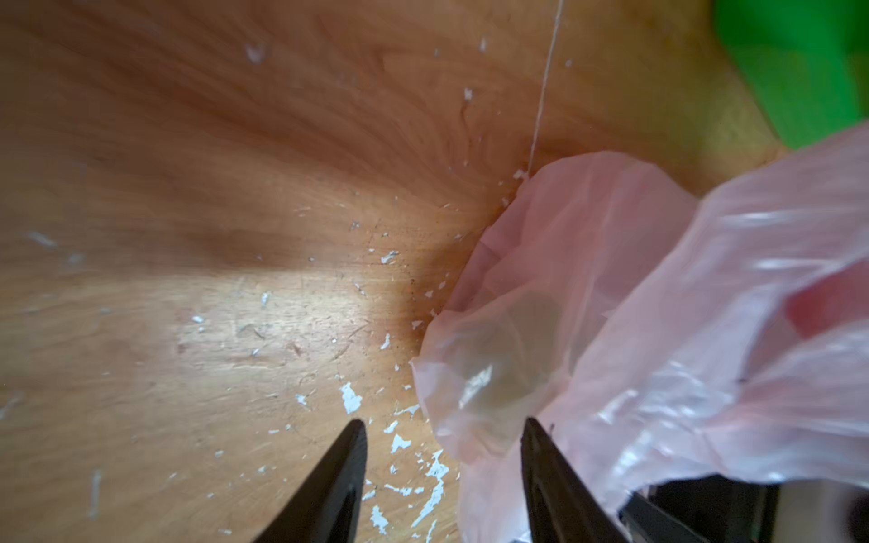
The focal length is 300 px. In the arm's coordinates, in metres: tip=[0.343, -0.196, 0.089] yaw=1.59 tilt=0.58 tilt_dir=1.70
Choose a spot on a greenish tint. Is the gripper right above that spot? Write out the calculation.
Greenish tint: pixel (794, 44)
Where the gripper would land: (362, 325)
Error right in the image ≈ 0.292 m
Error up in the image ≈ 0.129 m
Image right, in the arm's axes = (cos(yaw), sin(yaw)) = (cos(1.59), sin(1.59)) = (-0.019, 1.000)
Image up, in the arm's axes = (-sin(yaw), cos(yaw)) = (-1.000, -0.019)
Move = error right × image right + error up × image up = 0.292 × (-0.019, 1.000) + 0.129 × (-1.000, -0.019) = (-0.135, 0.290) m
Target = tip + move = (0.343, -0.196) + (-0.135, 0.290) = (0.208, 0.094) m
Length of the move = √((-0.135)² + 0.290²) = 0.320 m
Lined up (within 0.02 m)? 0.320 ≥ 0.02, so no
